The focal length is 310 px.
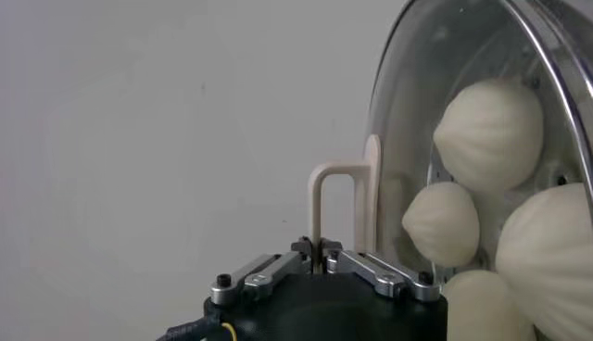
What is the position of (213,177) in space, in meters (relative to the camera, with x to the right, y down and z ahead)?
(-0.146, 0.007, 0.519)

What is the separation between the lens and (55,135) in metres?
0.517

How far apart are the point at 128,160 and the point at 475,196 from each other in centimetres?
51.6

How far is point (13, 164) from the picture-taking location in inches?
20.47

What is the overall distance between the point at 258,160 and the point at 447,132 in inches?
13.60

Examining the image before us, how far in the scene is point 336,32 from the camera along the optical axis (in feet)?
1.660

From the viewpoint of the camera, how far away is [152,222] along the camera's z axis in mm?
524

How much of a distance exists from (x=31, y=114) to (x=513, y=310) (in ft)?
2.306

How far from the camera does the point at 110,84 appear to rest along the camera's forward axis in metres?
0.512

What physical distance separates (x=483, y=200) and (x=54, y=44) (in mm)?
664

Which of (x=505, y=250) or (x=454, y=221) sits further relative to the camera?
(x=454, y=221)

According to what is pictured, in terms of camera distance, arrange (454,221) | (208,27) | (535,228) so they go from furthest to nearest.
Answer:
1. (208,27)
2. (454,221)
3. (535,228)

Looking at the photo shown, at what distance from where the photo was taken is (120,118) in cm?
51.5

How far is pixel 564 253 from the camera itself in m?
0.125

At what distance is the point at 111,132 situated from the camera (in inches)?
20.33

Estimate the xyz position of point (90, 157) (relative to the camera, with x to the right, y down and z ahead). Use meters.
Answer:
(-0.360, -0.027, 0.519)

